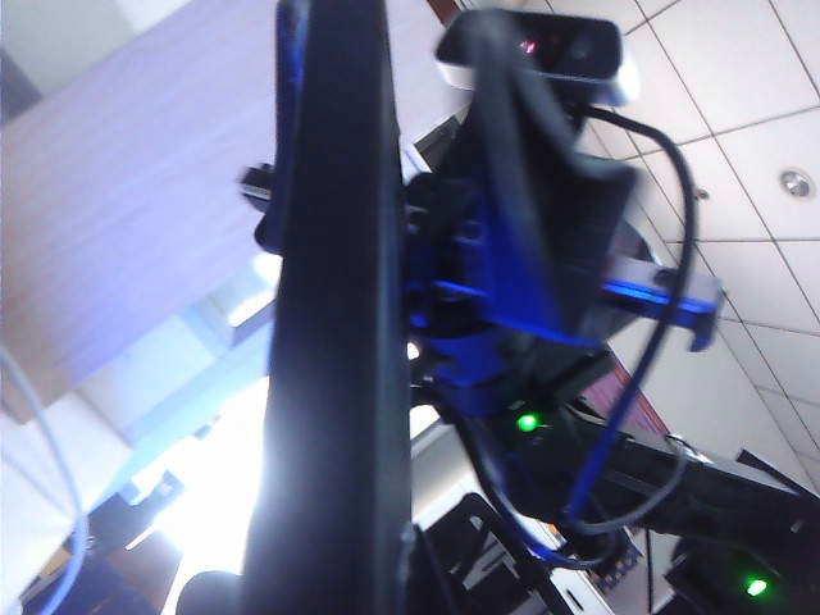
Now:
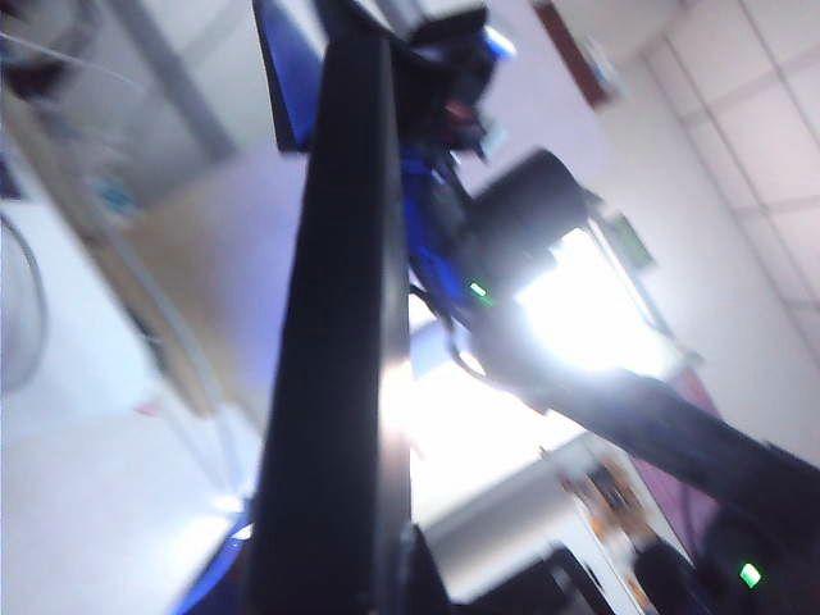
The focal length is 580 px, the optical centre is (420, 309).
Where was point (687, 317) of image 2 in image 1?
hidden
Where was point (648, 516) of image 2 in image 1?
hidden
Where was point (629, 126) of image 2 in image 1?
hidden
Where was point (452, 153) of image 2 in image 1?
moved
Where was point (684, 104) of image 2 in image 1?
hidden
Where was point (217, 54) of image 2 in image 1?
out of view
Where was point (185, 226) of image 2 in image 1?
out of view
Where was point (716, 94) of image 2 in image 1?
hidden
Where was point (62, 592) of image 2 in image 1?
out of view
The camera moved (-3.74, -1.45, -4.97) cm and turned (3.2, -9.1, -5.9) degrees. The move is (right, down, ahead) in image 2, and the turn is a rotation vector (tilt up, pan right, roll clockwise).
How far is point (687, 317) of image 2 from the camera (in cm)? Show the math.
Same point in image 1: hidden, so can't triangulate
Depth by eye ≈ 324.4 cm
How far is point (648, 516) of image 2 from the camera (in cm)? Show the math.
Same point in image 1: hidden, so can't triangulate
Depth by eye ≈ 310.0 cm
